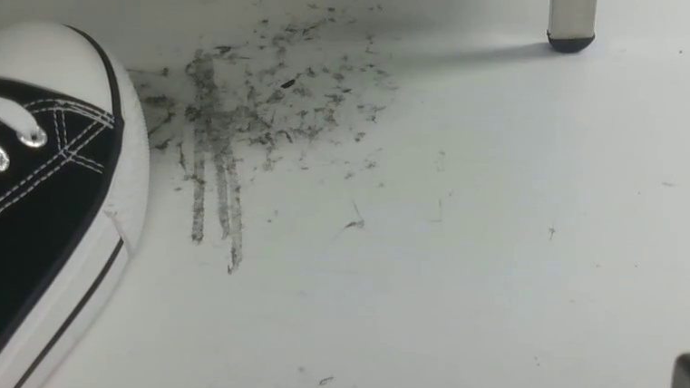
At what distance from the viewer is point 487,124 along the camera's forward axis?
339mm

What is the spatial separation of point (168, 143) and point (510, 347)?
17.2cm

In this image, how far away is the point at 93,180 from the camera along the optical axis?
0.939 feet

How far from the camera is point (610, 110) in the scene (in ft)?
1.108

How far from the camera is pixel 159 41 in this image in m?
0.410

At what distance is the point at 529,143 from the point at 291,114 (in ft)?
0.337

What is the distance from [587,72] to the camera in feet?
1.177

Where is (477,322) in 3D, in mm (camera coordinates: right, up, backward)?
(43, -42, -266)

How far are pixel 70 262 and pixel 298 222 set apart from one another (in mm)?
82

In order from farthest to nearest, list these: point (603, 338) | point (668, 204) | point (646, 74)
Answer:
point (646, 74)
point (668, 204)
point (603, 338)

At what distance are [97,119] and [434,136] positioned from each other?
0.426 feet

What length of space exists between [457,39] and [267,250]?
151mm

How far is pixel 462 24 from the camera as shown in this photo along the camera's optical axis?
1.301ft

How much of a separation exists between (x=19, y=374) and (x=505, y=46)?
24.6cm

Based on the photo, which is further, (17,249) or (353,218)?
(353,218)

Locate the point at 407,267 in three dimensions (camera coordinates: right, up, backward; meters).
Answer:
(0.022, -0.026, -0.287)

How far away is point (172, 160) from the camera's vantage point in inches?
13.50

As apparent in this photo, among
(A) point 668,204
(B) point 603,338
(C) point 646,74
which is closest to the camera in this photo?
(B) point 603,338

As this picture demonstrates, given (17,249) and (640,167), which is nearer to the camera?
(17,249)

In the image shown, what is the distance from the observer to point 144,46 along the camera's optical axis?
408 millimetres

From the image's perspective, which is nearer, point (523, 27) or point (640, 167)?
point (640, 167)

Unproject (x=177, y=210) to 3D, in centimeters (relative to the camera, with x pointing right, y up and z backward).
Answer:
(-6.4, -0.7, -32.0)

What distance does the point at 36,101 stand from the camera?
28.9 centimetres
